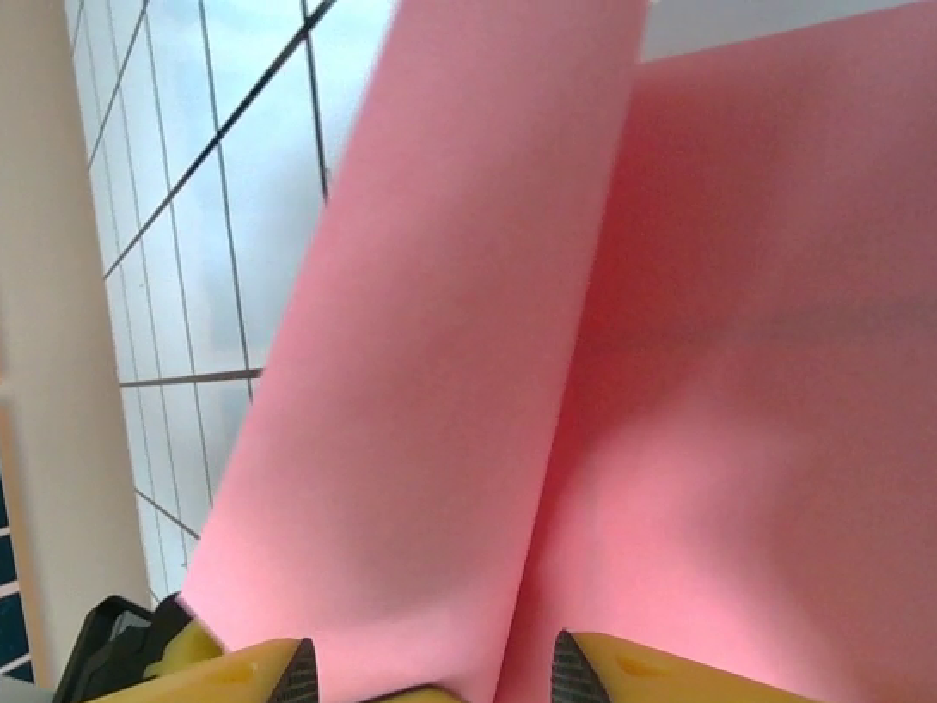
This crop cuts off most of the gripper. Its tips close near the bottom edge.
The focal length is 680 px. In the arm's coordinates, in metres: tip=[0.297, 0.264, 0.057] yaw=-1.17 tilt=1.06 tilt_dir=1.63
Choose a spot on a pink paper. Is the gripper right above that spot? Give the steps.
Pink paper: at (755, 514)
Spot straight below the gripper: (660, 594)
Error right in the picture ≈ 0.016 m
Error up in the picture ≈ 0.018 m
Picture right, in the arm's axes = (cos(yaw), sin(yaw)) = (cos(-1.17), sin(-1.17)) = (0.390, -0.921)
Picture up, in the arm's axes = (-sin(yaw), cos(yaw)) = (0.921, 0.390)
Move = error right × picture right + error up × picture up = 0.016 × (0.390, -0.921) + 0.018 × (0.921, 0.390) = (0.023, -0.008) m
Target = tip + move = (0.297, 0.264) + (0.023, -0.008) = (0.320, 0.256) m
Length of the move = √(0.023² + (-0.008)²) = 0.024 m
Lined up (within 0.02 m)? 0.024 ≥ 0.02, so no
